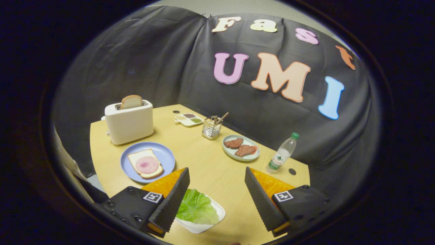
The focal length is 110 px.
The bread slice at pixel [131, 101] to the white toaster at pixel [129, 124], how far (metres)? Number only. 0.107
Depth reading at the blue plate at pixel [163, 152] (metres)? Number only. 0.389
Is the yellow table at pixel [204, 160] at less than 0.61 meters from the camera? Yes.
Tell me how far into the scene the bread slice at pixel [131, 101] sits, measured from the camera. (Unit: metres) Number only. 0.336
